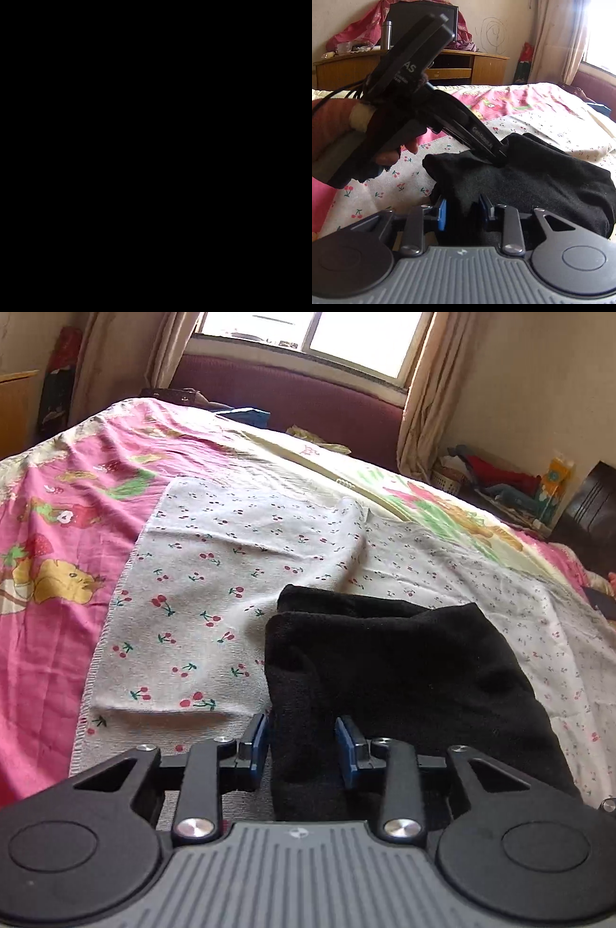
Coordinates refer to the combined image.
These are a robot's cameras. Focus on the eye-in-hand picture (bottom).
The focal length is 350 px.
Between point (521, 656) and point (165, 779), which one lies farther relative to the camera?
point (521, 656)

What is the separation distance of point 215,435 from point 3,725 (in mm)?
779

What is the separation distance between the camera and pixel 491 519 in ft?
3.389

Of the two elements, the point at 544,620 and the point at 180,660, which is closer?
the point at 180,660

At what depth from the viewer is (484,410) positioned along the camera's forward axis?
1.841 meters

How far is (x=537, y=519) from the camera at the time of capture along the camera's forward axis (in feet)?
5.220

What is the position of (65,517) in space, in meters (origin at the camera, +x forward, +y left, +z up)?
(0.295, 0.253, 0.113)

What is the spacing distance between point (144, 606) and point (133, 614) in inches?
0.43

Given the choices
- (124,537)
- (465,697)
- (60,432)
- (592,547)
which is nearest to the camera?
(465,697)

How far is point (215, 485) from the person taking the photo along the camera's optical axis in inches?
17.72

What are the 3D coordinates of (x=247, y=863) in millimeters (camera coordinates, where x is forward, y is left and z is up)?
(49, 10, -41)

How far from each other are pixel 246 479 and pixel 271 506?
132 mm

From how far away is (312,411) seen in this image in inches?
70.13

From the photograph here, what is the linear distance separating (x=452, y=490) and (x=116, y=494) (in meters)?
2.033

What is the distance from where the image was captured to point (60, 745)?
13.2 cm

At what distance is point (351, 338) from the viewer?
1.733 metres

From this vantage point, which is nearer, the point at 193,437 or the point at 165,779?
the point at 165,779

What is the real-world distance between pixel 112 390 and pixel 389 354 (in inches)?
67.43

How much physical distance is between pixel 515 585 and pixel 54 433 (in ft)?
7.376

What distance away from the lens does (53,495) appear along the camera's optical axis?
1.078ft

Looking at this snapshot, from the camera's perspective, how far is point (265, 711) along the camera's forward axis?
0.179 meters

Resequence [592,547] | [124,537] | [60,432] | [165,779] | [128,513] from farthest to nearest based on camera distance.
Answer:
[60,432] → [592,547] → [128,513] → [124,537] → [165,779]

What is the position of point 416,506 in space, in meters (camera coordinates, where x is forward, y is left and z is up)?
(0.767, -0.253, 0.266)
